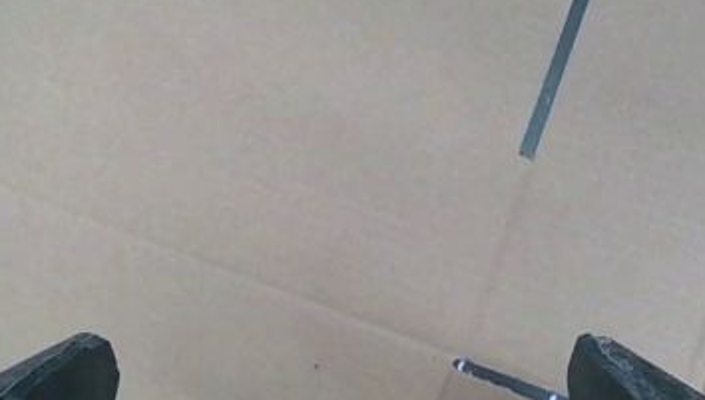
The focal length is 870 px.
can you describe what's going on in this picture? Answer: a gripper is held over a mostly bare, light brown surface that looks like cardboard, with faint creases running across it. its dark fingertips poke in at the bottom corners, and there are a couple of dark, narrow pieces on the right half.
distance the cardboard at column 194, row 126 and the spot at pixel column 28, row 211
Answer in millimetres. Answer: 57mm
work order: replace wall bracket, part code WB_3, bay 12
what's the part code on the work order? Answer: WB_3
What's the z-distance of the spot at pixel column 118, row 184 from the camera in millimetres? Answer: 262mm
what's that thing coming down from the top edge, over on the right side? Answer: a dark grey strip
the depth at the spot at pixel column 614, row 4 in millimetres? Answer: 250mm
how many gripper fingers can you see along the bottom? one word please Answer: two
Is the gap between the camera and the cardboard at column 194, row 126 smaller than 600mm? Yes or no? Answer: yes
